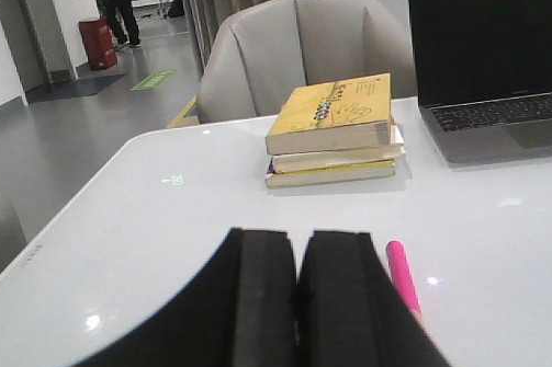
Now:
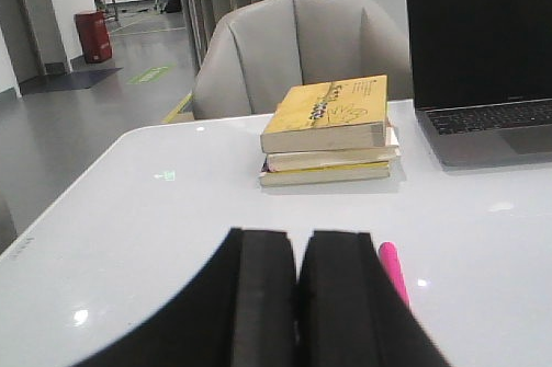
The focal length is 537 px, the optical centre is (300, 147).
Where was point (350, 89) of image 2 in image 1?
[354, 88]
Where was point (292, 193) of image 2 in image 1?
[298, 194]
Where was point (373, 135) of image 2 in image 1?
[378, 133]
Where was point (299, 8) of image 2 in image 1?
[300, 8]
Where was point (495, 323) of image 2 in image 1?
[505, 320]
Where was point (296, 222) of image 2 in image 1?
[299, 223]
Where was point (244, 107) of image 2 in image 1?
[248, 110]
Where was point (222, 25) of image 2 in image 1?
[224, 28]
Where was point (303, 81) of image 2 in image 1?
[306, 82]
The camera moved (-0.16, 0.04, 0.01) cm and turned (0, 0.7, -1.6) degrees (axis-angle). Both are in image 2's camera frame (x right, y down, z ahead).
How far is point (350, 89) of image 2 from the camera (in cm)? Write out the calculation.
Match in image 1: (354, 88)
Lens distortion: small
Without the rotation = (354, 88) rotated by (0, -0.7, 1.6) degrees = (349, 90)
Shift in x = 349 − 350 = -1 px, too small to triangulate
Estimated depth ≈ 75.1 cm
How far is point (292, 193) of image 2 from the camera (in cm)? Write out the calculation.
Match in image 1: (298, 194)
Lens distortion: small
Without the rotation = (298, 194) rotated by (0, -0.7, 1.6) degrees = (290, 194)
Shift in x = 290 − 292 = -2 px, too small to triangulate
Estimated depth ≈ 61.5 cm
